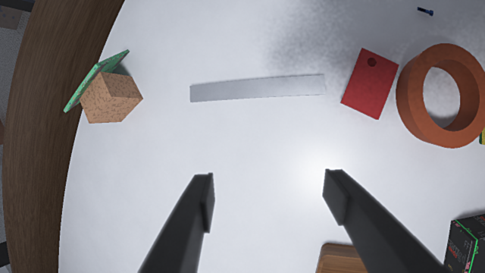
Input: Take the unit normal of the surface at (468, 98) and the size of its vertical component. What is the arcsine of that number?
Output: around 0 deg
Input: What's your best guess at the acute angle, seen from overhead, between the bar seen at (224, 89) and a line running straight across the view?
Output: around 2 deg
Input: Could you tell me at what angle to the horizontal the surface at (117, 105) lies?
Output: around 90 deg
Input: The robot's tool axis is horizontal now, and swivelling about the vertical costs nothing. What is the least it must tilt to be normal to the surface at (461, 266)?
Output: around 1 deg
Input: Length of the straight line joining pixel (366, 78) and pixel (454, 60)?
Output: around 11 cm
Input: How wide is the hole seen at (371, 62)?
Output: around 1 cm
